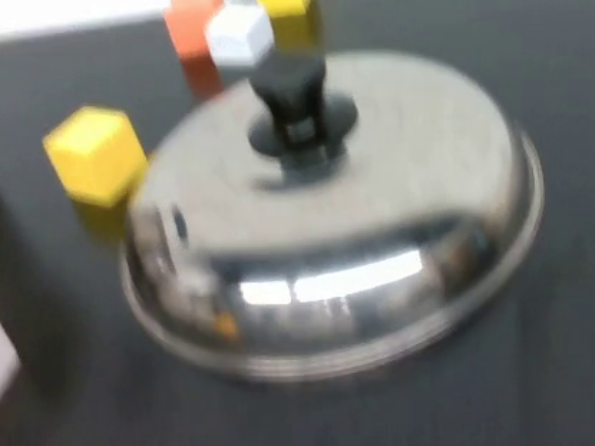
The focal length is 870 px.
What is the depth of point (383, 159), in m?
0.395
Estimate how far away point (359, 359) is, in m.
0.349
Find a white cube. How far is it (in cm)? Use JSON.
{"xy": [238, 33], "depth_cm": 58.9}
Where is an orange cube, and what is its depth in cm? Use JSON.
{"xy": [192, 7], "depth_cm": 61.6}
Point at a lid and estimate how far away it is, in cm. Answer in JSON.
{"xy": [324, 217], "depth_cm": 37.3}
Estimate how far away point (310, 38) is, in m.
0.613
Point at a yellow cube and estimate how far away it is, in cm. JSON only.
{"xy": [95, 151], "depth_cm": 47.8}
